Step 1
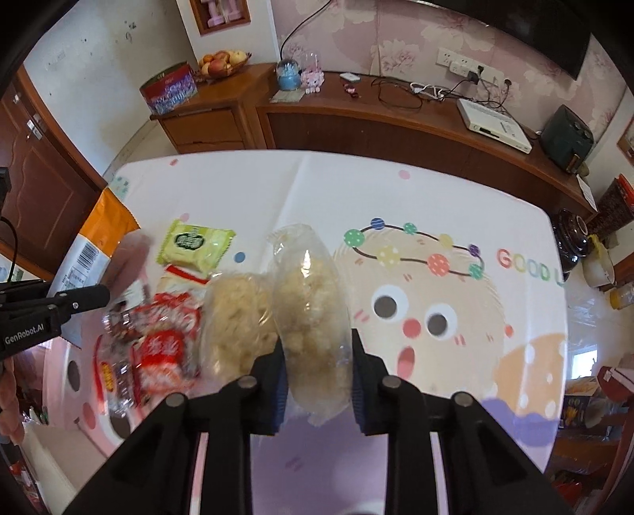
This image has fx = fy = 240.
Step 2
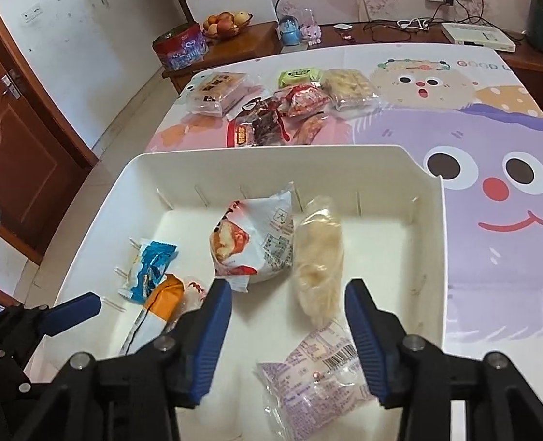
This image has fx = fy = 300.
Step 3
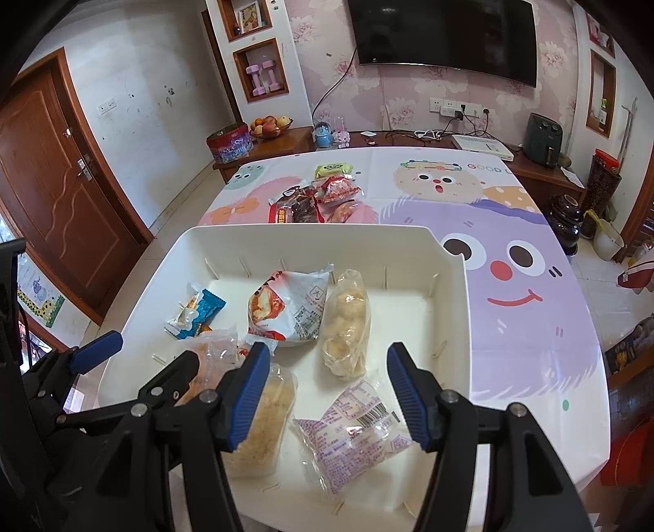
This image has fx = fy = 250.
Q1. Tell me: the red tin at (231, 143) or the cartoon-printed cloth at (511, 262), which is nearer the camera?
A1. The cartoon-printed cloth.

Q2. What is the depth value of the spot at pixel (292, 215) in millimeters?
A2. Approximately 383 millimetres.

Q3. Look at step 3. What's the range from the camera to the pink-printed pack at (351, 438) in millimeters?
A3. Approximately 153 millimetres.

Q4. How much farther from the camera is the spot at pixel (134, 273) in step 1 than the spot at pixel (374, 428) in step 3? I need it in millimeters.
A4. 50 millimetres.

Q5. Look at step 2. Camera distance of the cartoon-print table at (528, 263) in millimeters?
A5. Approximately 197 millimetres.

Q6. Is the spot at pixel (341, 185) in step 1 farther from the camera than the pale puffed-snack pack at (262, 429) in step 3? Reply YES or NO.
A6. YES.

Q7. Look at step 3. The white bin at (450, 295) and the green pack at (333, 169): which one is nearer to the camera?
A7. The white bin.

